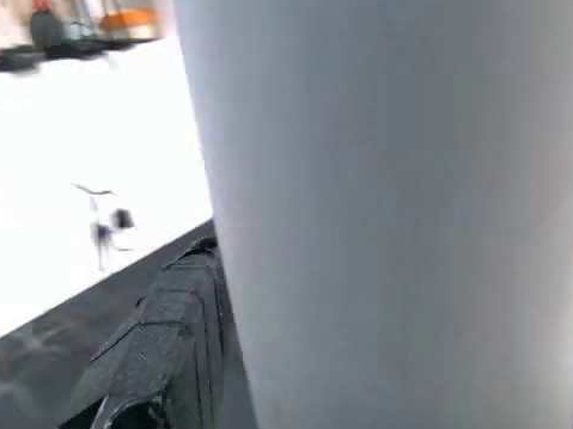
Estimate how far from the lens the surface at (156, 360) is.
roughly 65 mm
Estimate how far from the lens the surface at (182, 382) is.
roughly 67 mm
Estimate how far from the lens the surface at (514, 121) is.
roughly 52 mm
